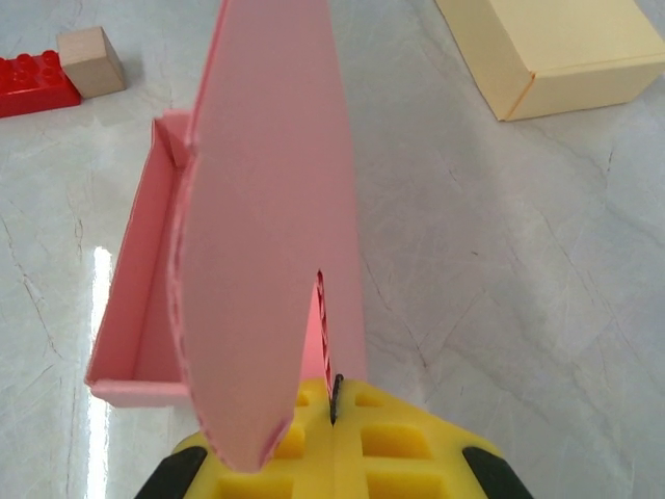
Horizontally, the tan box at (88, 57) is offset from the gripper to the left.
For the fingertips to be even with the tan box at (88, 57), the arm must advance 22 cm.
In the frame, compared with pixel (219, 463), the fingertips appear higher.
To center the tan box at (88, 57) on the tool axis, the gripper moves 16 cm to the left and 7 cm up.
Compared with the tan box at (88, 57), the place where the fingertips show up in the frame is lower.
